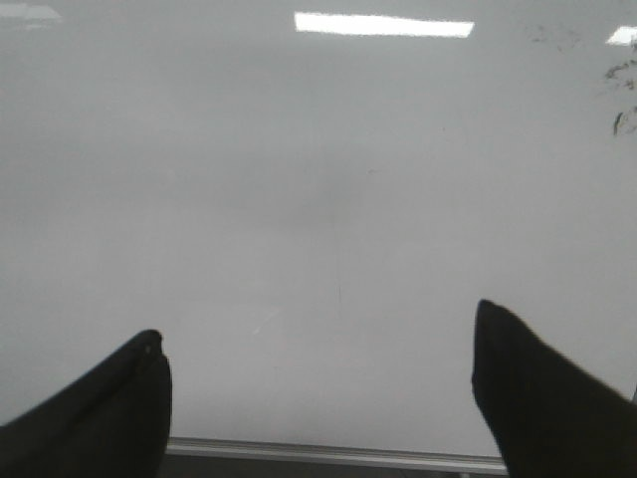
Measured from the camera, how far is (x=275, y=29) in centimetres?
30.6

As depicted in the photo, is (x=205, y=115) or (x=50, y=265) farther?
(x=50, y=265)

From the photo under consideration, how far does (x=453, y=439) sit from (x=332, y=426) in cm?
10.3

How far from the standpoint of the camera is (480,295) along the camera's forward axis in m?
0.37

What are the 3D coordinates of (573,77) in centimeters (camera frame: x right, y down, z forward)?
(16.1, -9.4, 30.8)

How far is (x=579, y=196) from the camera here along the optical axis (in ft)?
1.10

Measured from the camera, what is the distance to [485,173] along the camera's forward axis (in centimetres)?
33.3

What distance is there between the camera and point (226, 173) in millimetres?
342

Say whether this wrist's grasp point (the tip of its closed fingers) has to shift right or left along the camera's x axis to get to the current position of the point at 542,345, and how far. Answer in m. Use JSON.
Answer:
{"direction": "right", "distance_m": 0.043}

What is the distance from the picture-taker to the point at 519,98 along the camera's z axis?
0.31 m

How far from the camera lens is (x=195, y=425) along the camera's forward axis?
1.404ft

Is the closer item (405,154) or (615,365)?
(405,154)

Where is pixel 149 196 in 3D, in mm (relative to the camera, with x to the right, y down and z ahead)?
(-118, -22, 351)

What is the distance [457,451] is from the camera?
42.6cm

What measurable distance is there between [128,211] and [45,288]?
9.8 cm

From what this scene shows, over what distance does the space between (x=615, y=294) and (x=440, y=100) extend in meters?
0.20

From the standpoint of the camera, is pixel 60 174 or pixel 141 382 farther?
pixel 60 174

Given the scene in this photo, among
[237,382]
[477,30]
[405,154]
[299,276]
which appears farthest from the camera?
[237,382]

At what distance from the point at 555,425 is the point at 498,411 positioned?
23 millimetres

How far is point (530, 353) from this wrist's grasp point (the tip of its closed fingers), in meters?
0.04

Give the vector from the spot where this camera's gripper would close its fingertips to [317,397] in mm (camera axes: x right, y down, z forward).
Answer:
(-2, 111, 296)

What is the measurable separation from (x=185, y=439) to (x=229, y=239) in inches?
7.72

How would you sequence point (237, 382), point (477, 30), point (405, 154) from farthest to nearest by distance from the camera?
point (237, 382) > point (405, 154) > point (477, 30)

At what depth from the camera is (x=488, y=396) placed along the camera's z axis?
0.11 m

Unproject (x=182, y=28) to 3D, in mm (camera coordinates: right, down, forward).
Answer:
(-83, -124, 308)

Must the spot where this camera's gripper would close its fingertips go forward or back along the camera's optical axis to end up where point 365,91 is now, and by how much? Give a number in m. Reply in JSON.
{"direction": "forward", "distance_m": 0.201}

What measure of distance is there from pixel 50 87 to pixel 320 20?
0.18 meters
